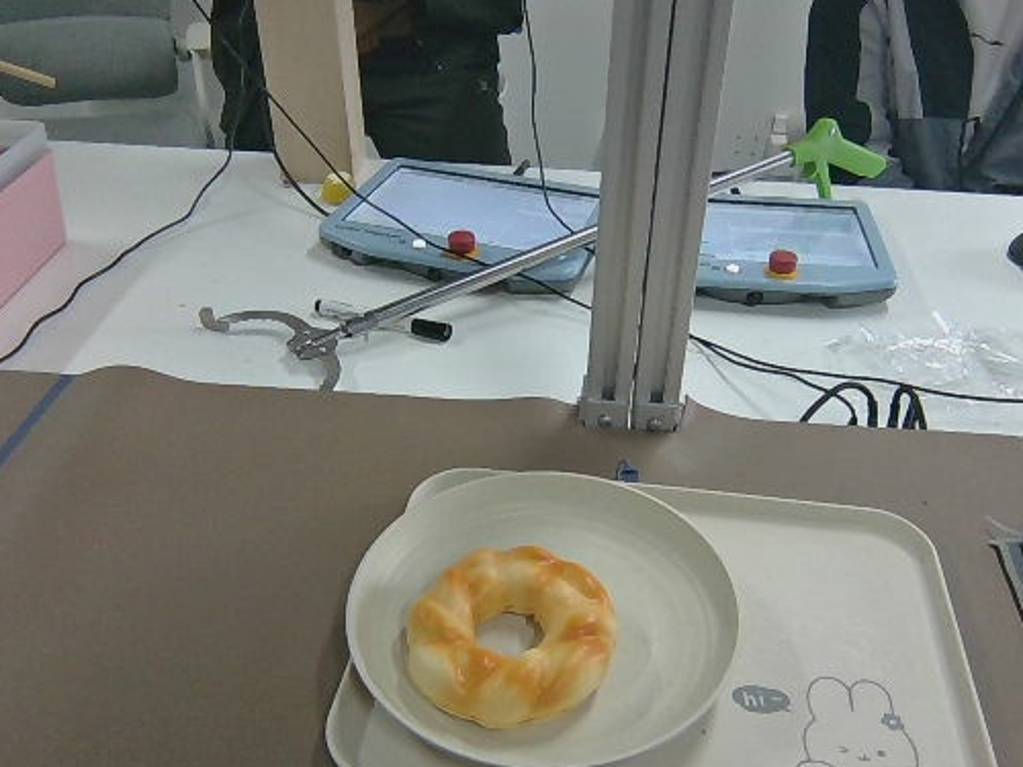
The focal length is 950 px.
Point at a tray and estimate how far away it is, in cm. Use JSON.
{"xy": [841, 739], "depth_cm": 45.5}
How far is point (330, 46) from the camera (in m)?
1.12
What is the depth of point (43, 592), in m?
0.51
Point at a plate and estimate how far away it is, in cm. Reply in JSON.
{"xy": [663, 575], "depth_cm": 52.5}
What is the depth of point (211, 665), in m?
0.48
